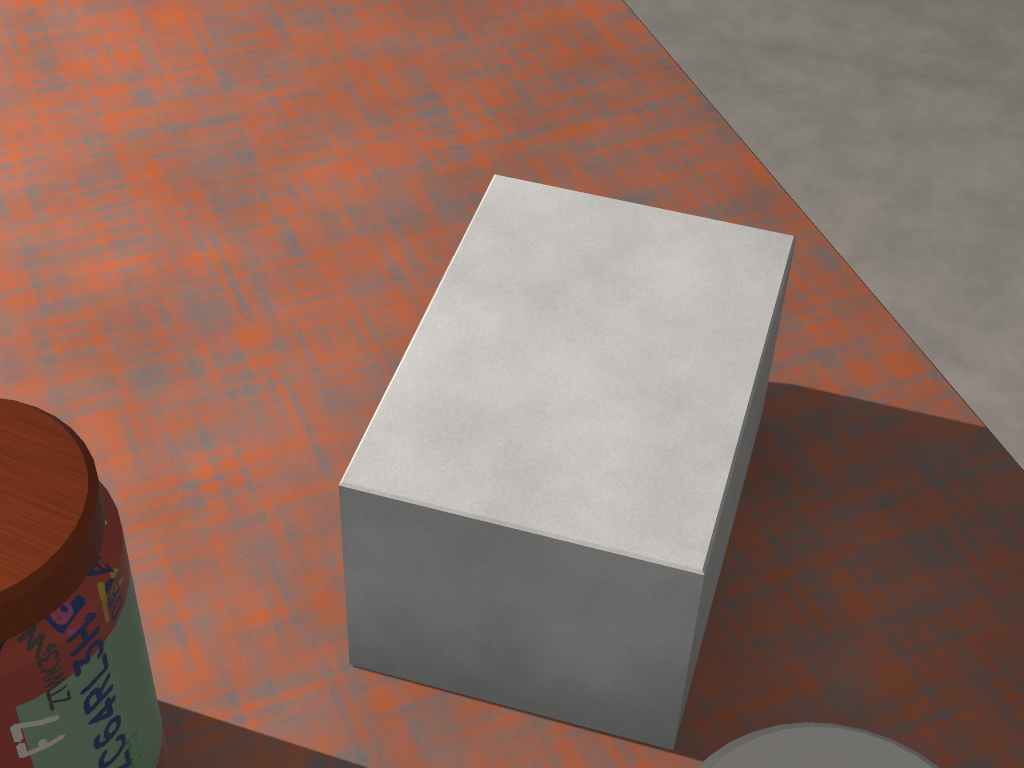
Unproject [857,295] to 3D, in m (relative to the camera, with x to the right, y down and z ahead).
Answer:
(0.125, -0.032, 0.601)

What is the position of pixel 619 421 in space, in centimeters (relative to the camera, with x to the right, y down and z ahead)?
(2.9, 1.0, 44.2)

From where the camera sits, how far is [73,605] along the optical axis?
366 millimetres

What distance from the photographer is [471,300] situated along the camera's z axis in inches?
18.69

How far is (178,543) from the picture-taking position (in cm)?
50.9

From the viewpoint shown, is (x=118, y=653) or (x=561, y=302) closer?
(x=118, y=653)

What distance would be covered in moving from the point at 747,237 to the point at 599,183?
15.3cm

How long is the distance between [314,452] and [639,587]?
15.7cm

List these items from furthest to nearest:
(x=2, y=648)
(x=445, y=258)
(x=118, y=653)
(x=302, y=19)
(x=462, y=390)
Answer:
(x=302, y=19) → (x=445, y=258) → (x=462, y=390) → (x=118, y=653) → (x=2, y=648)

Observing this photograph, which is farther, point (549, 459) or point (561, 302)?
point (561, 302)

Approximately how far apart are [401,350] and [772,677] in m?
0.18

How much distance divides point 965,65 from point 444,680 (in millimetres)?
1606

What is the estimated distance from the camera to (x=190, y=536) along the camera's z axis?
20.11 inches

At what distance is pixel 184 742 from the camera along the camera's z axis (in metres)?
0.46

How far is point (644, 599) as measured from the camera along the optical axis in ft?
1.38

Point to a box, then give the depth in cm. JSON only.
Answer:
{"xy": [564, 458], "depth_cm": 43.2}

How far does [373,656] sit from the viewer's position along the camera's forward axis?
0.47 m

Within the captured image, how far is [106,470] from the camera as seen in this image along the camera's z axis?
0.53m
